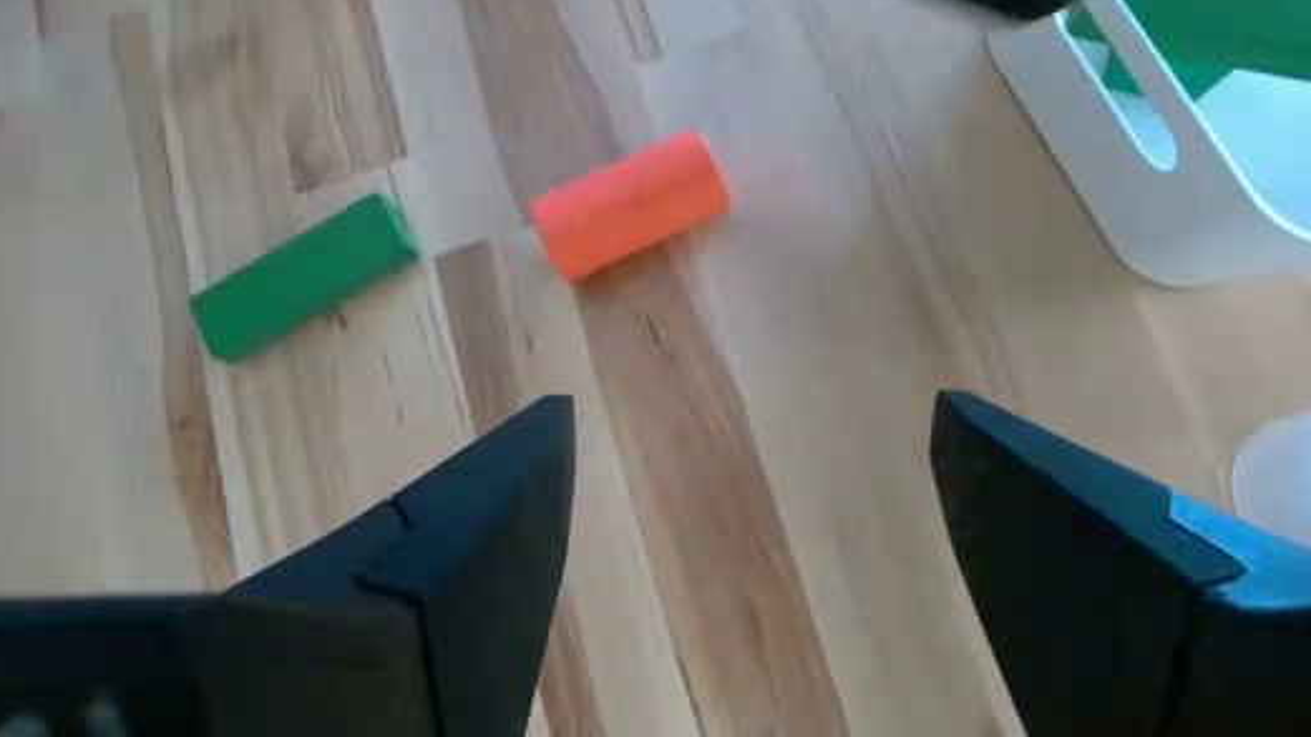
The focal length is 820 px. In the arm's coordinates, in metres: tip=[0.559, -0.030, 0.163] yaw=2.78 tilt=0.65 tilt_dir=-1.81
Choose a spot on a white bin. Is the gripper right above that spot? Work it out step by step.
White bin: at (1226, 174)
Spot straight below the gripper: (762, 482)
Error right in the picture ≈ 0.119 m
Error up in the picture ≈ 0.072 m
Picture right, in the arm's axes = (cos(yaw), sin(yaw)) = (cos(2.78), sin(2.78)) = (-0.935, 0.354)
Picture up, in the arm's axes = (-sin(yaw), cos(yaw)) = (-0.354, -0.935)
Move = error right × picture right + error up × picture up = 0.119 × (-0.935, 0.354) + 0.072 × (-0.354, -0.935) = (-0.137, -0.025) m
Goal = tip + move = (0.559, -0.030) + (-0.137, -0.025) = (0.422, -0.055) m
Distance to move = √((-0.137)² + (-0.025)²) = 0.139 m
Lined up (within 0.02 m)? 0.139 ≥ 0.02, so no
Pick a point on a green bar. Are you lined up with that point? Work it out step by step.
Green bar: at (320, 270)
Spot straight below the gripper: (762, 482)
Error right in the picture ≈ -0.148 m
Error up in the picture ≈ 0.069 m
Picture right, in the arm's axes = (cos(yaw), sin(yaw)) = (cos(2.78), sin(2.78)) = (-0.935, 0.354)
Picture up, in the arm's axes = (-sin(yaw), cos(yaw)) = (-0.354, -0.935)
Move = error right × picture right + error up × picture up = -0.148 × (-0.935, 0.354) + 0.069 × (-0.354, -0.935) = (0.114, -0.117) m
Goal = tip + move = (0.559, -0.030) + (0.114, -0.117) = (0.673, -0.147) m
Distance to move = √(0.114² + (-0.117)²) = 0.163 m
Lined up (within 0.02 m)? 0.163 ≥ 0.02, so no
